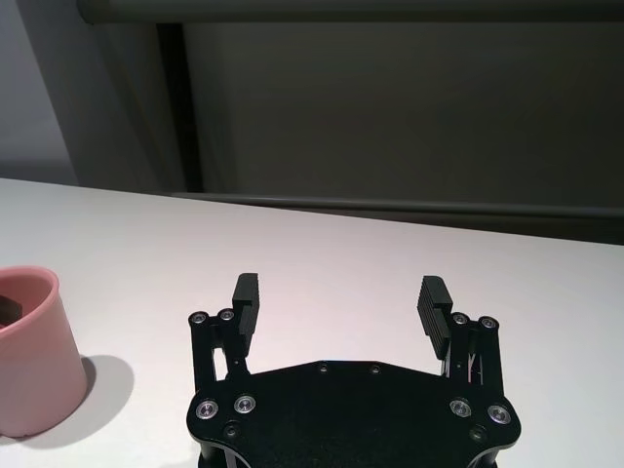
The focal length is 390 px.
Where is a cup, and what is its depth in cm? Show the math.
Pixel: (42, 370)
Opposite edges: (43, 268), (43, 430)
Apparent span = 430 - 268 = 162 px
Real span ≈ 9.8 cm
Distance from the camera = focal length · real span / apparent span = 390 · 9.8 / 162 = 23.6 cm
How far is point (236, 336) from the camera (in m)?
0.143
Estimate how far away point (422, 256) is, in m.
0.394
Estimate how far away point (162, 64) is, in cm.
87.8
